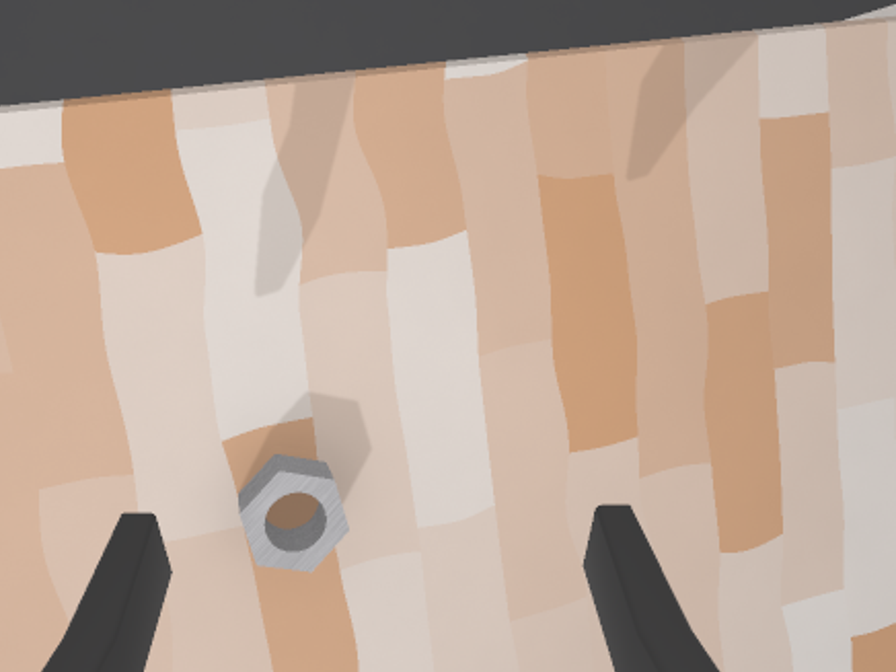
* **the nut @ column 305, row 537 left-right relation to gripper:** left
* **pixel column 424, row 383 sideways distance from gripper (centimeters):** 1.4 to the right
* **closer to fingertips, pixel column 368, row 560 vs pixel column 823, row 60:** pixel column 368, row 560
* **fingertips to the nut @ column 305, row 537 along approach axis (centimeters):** 3.2
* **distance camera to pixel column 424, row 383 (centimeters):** 19.7
